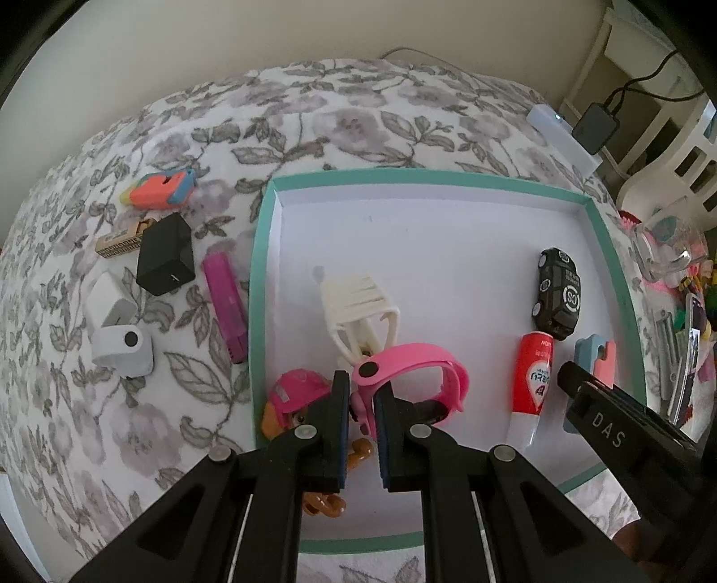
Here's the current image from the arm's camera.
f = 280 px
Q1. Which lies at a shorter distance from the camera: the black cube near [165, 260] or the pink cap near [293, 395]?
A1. the pink cap

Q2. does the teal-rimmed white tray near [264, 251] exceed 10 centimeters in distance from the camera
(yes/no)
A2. yes

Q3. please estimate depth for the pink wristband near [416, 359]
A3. 11.2 centimeters

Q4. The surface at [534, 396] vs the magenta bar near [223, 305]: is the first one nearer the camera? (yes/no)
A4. yes

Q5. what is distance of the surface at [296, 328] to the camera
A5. 16.7 centimeters

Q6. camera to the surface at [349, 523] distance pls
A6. 13.1 centimeters

